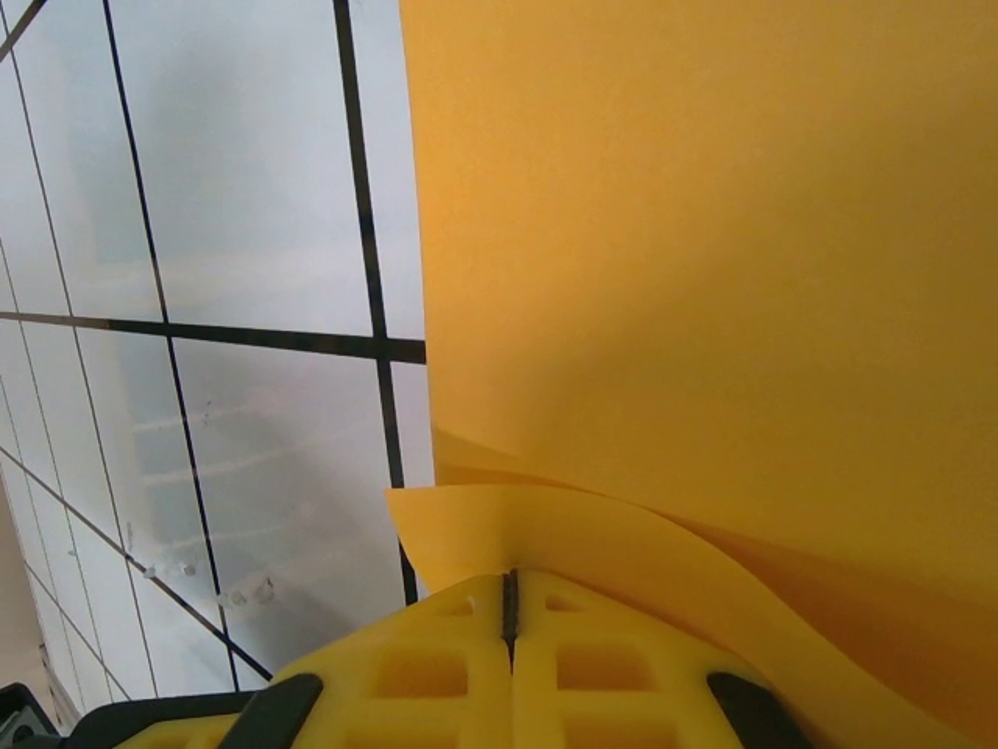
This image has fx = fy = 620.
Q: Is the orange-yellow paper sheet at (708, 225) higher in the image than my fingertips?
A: yes
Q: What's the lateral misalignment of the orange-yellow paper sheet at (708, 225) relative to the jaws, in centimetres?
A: 2.0 centimetres right
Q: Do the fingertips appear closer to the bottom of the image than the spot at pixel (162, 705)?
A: no
